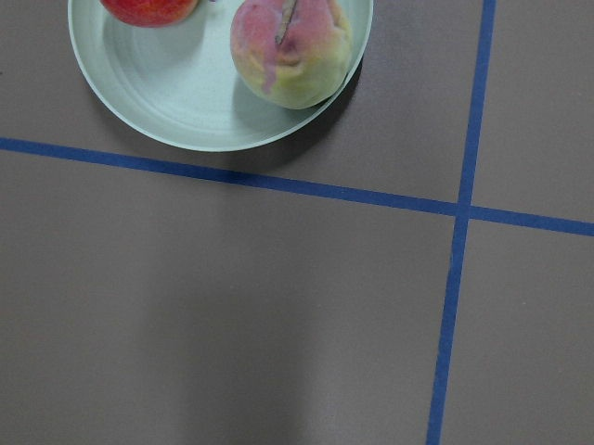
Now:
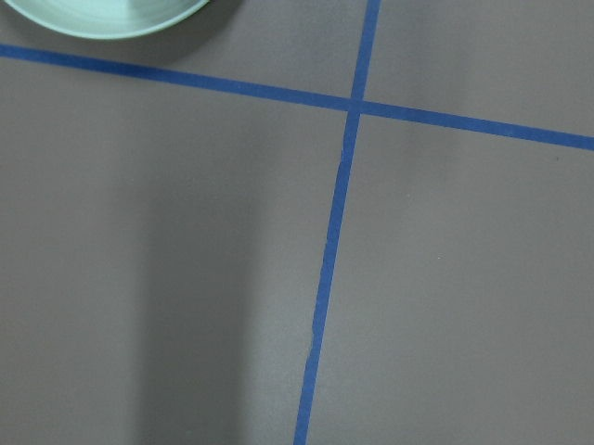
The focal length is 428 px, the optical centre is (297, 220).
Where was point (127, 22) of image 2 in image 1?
[231, 132]
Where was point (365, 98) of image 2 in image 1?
[473, 203]
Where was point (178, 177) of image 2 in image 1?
[280, 285]
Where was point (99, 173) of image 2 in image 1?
[198, 282]
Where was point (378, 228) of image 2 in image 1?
[493, 338]
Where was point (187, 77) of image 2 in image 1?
[290, 184]
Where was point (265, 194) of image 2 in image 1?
[372, 302]
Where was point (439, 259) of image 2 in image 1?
[560, 370]
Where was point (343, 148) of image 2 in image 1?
[452, 254]
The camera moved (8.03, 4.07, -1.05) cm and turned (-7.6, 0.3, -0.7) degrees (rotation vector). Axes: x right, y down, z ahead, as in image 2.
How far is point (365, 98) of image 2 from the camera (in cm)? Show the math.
Match in image 1: (473, 203)
Lens distortion: small
With the camera's turn undone = (473, 203) rotated by (7.6, -0.3, 0.7) degrees = (473, 148)
Parallax in x = 473 − 365 = 108 px
Pixels from centre = 473 − 297 = 176 px
Depth = (focal length × move right − pixels from centre × move ahead) ÷ parallax = (428 × 8.03 − 176 × (-1.05)) ÷ 108 = (3436.84 − (-184.8)) ÷ 108 = 3621.64 ÷ 108 = 33.5 cm
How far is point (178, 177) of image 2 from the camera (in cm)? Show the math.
Match in image 1: (280, 285)
Lens distortion: small
With the camera's turn undone = (280, 285) rotated by (7.6, -0.3, 0.7) degrees = (278, 228)
Parallax in x = 278 − 178 = 100 px
Pixels from centre = 278 − 297 = -19 px
Depth = (focal length × move right − pixels from centre × move ahead) ÷ parallax = (428 × 8.03 − (-19) × (-1.05)) ÷ 100 = (3436.84 − 19.95) ÷ 100 = 3416.89 ÷ 100 = 34.2 cm
